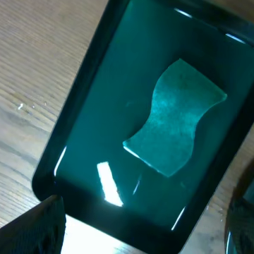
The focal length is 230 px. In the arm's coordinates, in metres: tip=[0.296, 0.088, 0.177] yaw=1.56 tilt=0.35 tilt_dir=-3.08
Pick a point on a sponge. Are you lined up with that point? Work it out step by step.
Sponge: pixel (177, 116)
Where the gripper would land: (149, 142)
Error right in the image ≈ 0.030 m
Error up in the image ≈ 0.028 m
Image right, in the arm's axes = (cos(yaw), sin(yaw)) = (cos(1.56), sin(1.56)) = (0.011, 1.000)
Image up, in the arm's axes = (-sin(yaw), cos(yaw)) = (-1.000, 0.011)
Move = error right × image right + error up × image up = 0.030 × (0.011, 1.000) + 0.028 × (-1.000, 0.011) = (-0.028, 0.030) m
New position = tip + move = (0.296, 0.088) + (-0.028, 0.030) = (0.268, 0.118) m
Distance to move = √((-0.028)² + 0.030²) = 0.041 m
Lined up (within 0.02 m)? 0.041 ≥ 0.02, so no
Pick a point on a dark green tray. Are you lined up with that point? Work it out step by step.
Dark green tray: pixel (125, 64)
Where the gripper would land: (149, 142)
Error right in the image ≈ -0.031 m
Error up in the image ≈ 0.089 m
Image right, in the arm's axes = (cos(yaw), sin(yaw)) = (cos(1.56), sin(1.56)) = (0.011, 1.000)
Image up, in the arm's axes = (-sin(yaw), cos(yaw)) = (-1.000, 0.011)
Move = error right × image right + error up × image up = -0.031 × (0.011, 1.000) + 0.089 × (-1.000, 0.011) = (-0.089, -0.030) m
New position = tip + move = (0.296, 0.088) + (-0.089, -0.030) = (0.207, 0.058) m
Distance to move = √((-0.089)² + (-0.030)²) = 0.094 m
Lined up (within 0.02 m)? 0.094 ≥ 0.02, so no
